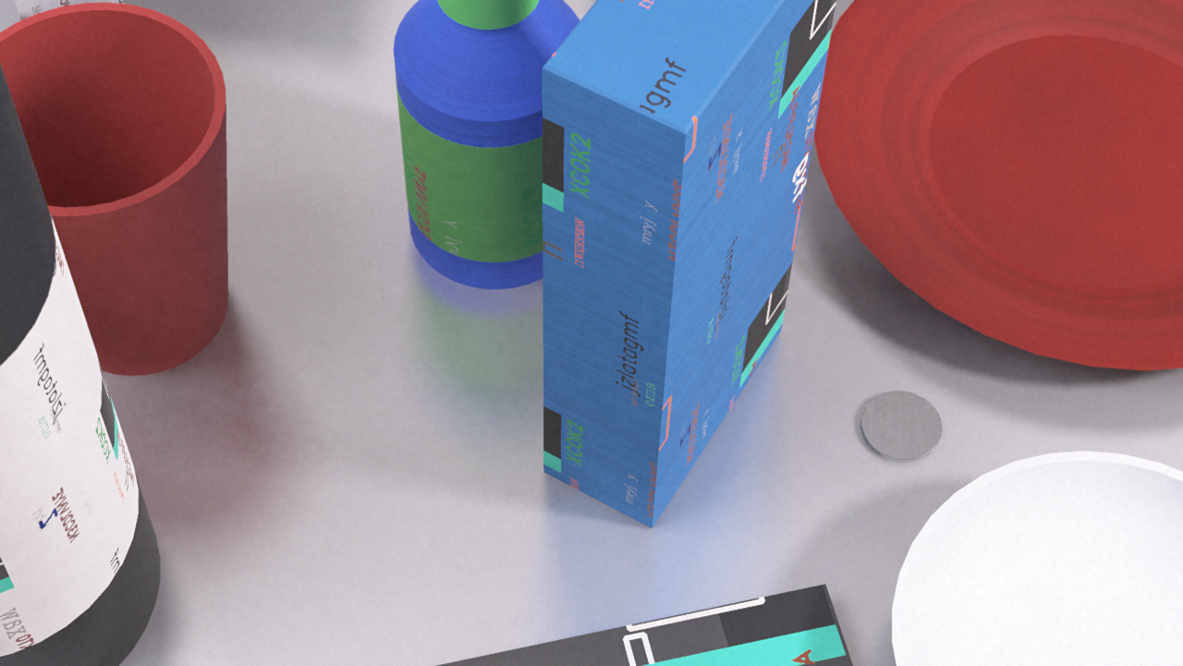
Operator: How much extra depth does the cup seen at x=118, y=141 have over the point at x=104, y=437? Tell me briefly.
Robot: I'd say 11 cm.
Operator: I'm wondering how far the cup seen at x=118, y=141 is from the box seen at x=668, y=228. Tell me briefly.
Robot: Best guess: 22 cm.
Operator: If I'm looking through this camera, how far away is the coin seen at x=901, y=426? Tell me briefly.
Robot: About 63 cm.
